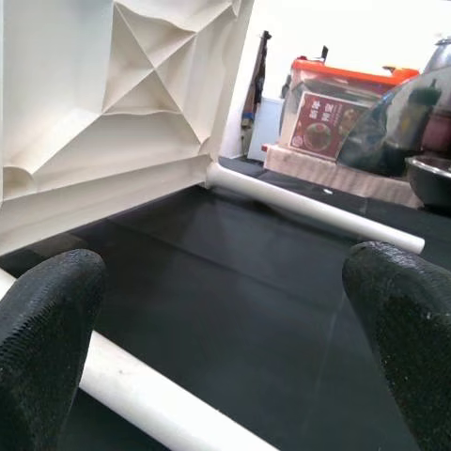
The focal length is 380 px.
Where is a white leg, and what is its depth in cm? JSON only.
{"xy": [224, 178], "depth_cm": 64.9}
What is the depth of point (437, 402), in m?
0.067
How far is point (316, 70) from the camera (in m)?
1.167
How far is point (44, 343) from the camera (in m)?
0.067
